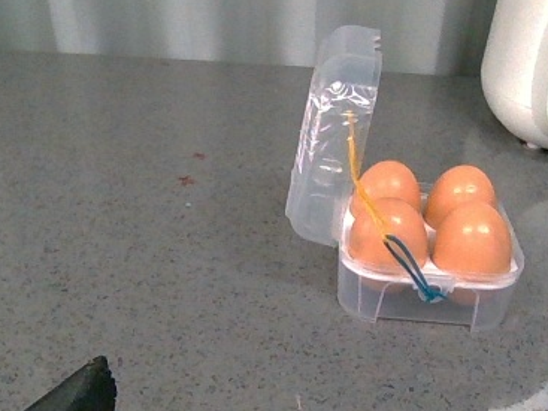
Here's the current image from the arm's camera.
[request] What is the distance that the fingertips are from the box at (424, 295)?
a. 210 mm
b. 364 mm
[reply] a
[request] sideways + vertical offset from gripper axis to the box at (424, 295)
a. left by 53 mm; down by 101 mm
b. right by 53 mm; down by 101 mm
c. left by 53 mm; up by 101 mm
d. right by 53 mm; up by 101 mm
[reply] b
